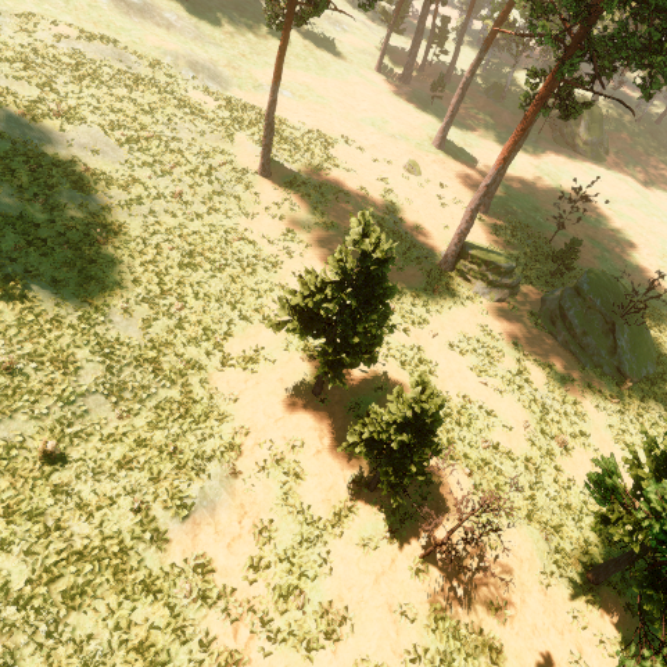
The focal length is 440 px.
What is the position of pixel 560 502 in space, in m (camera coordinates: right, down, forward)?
(9.86, 7.20, 19.32)

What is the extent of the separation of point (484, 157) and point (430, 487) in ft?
123

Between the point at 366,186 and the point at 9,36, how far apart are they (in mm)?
24145

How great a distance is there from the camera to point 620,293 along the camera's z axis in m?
27.7

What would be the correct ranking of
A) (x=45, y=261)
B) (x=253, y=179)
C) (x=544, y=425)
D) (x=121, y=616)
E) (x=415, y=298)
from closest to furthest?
(x=121, y=616), (x=45, y=261), (x=544, y=425), (x=415, y=298), (x=253, y=179)

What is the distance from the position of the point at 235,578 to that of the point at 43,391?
881 cm

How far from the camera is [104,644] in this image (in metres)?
12.5

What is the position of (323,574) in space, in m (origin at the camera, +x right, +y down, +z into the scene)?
(-0.24, 7.53, 14.86)

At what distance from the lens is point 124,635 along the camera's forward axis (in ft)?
41.6

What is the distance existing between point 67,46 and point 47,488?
93.5 feet

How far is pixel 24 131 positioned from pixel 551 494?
30.3 m

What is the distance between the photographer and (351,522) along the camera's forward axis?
1621 cm

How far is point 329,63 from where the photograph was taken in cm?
4477

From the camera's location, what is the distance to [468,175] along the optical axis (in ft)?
129

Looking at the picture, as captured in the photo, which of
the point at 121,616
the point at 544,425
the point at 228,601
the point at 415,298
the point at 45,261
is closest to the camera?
the point at 121,616

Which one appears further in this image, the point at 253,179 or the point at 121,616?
the point at 253,179

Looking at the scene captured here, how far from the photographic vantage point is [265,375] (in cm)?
2032

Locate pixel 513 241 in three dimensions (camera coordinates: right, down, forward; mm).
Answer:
(14329, -7326, 33734)

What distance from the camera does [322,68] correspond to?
142 feet

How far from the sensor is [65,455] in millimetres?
15185

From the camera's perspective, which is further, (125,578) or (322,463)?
(322,463)

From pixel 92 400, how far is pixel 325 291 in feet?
30.2
